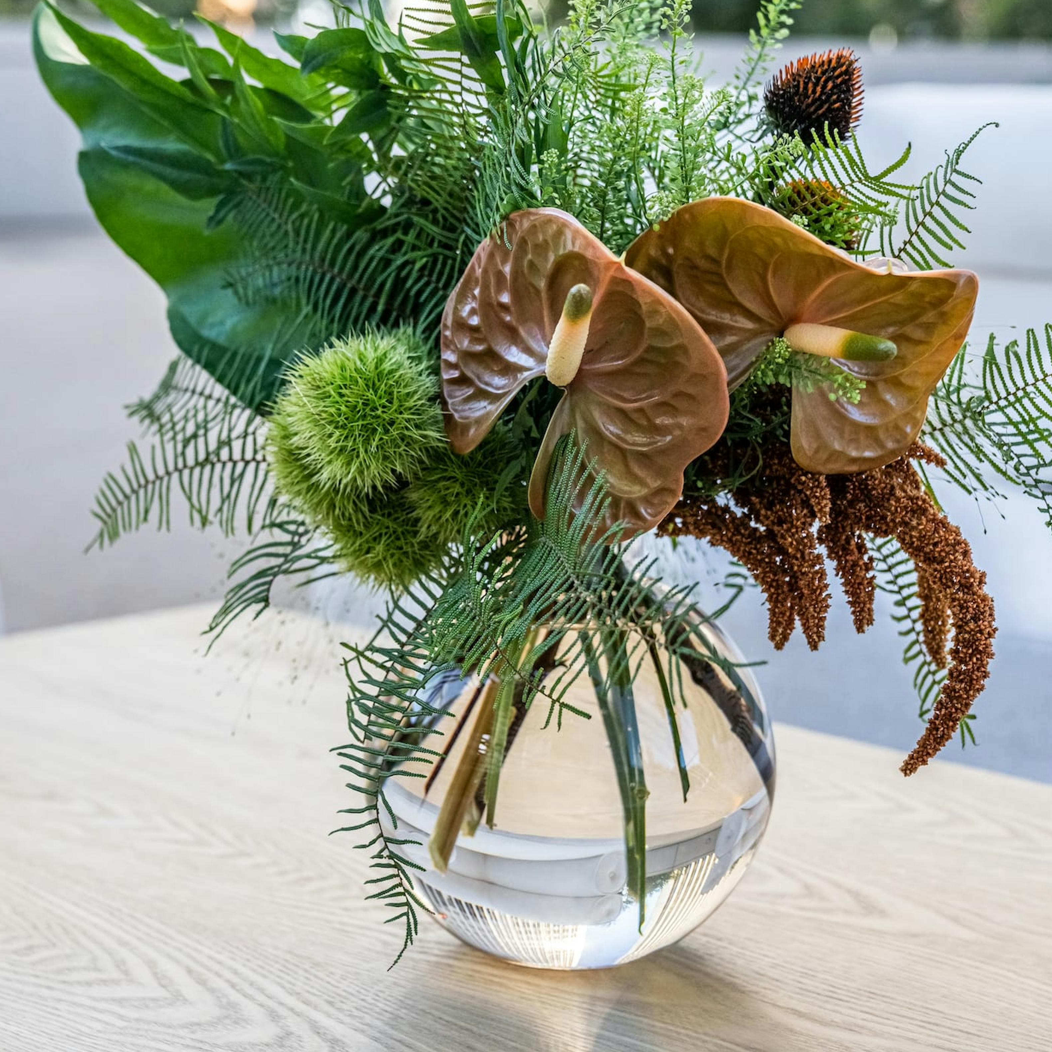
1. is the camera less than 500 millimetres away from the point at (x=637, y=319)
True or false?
False
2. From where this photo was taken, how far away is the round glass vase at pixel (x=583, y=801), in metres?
Around 1.009 metres
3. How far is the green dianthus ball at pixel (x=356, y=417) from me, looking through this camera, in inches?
Around 36.9 inches
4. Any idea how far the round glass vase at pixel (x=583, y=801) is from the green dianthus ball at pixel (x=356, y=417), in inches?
Around 7.4 inches
